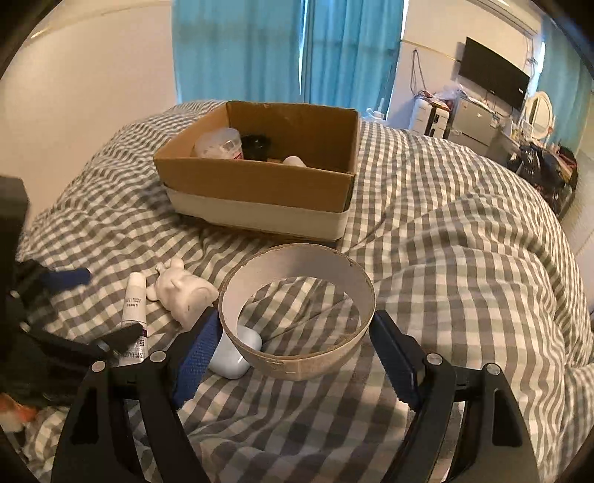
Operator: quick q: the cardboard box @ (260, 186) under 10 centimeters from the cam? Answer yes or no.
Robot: No.
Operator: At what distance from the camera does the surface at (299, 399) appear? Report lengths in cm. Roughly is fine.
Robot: 12 centimeters.
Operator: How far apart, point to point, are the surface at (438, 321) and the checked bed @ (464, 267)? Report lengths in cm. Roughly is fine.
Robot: 7 centimeters.
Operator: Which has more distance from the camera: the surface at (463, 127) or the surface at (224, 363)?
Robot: The surface at (463, 127).
